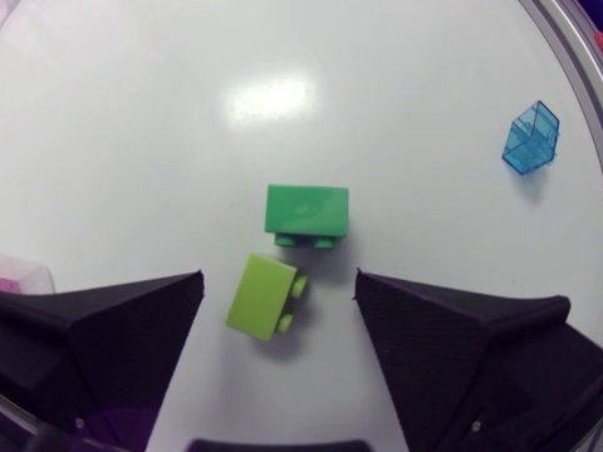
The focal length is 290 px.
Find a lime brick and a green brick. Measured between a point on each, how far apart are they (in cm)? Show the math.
Lime brick: at (264, 298), depth ~ 10.5 cm
Green brick: at (309, 215), depth ~ 10.5 cm
Difference in the image plane ~ 3.6 cm
Depth difference = 10.5 - 10.5 = 0.0 cm
Total distance = sqrt(difference in the image plane**2 + depth difference**2) = sqrt(3.6**2 + 0.0**2) = 3.6 cm
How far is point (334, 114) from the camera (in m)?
0.14
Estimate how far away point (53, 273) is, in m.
0.15
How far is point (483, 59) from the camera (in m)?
0.14
